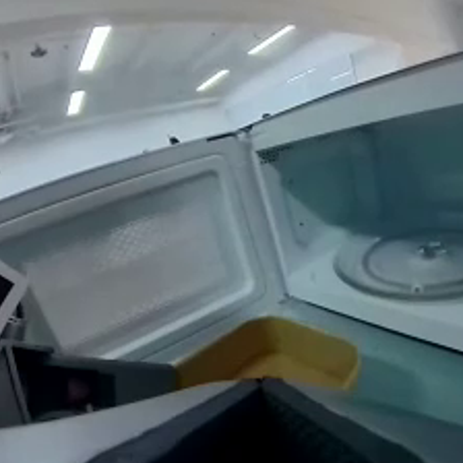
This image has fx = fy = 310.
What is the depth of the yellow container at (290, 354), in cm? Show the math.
Physical span ~ 12.5 cm
Opposite edges: (197, 353), (356, 353)
Apparent span = 356 - 197 = 159 px
Depth = focal length * physical span / apparent span = 310 * 12.5 / 159 = 24.4 cm
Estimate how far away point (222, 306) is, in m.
0.383
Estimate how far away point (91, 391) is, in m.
0.150
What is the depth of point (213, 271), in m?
0.386
